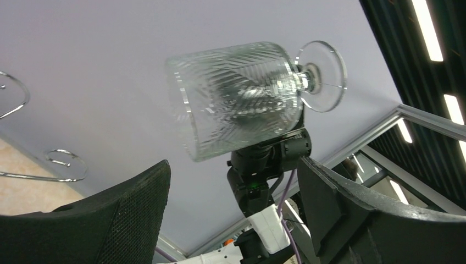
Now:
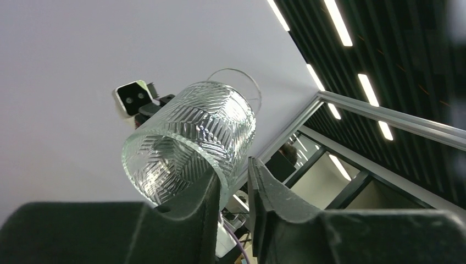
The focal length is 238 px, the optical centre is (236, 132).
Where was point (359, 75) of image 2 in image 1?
[445, 95]
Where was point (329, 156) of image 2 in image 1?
[390, 182]
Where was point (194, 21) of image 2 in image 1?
[278, 19]
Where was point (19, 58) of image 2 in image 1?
[125, 42]
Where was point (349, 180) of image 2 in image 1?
hidden
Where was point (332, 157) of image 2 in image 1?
[393, 184]
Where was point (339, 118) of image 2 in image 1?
[411, 142]
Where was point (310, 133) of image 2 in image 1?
[372, 154]
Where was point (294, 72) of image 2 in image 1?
[374, 81]
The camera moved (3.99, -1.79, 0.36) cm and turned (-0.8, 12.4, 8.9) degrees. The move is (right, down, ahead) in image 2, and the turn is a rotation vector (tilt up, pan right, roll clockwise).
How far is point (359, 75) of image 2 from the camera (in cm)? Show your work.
Match in image 1: (445, 95)
Lens distortion: small
Without the rotation = (445, 95) rotated by (0.8, -12.4, -8.9) degrees = (361, 73)
Shift in x = 361 − 359 = 2 px, too small to triangulate
Estimated depth ≈ 257.8 cm
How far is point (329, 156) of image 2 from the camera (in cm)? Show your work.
Match in image 1: (390, 182)
Lens distortion: small
Without the rotation = (390, 182) rotated by (0.8, -12.4, -8.9) degrees = (330, 155)
Shift in x = 330 − 329 = 1 px, too small to triangulate
Estimated depth ≈ 489.1 cm
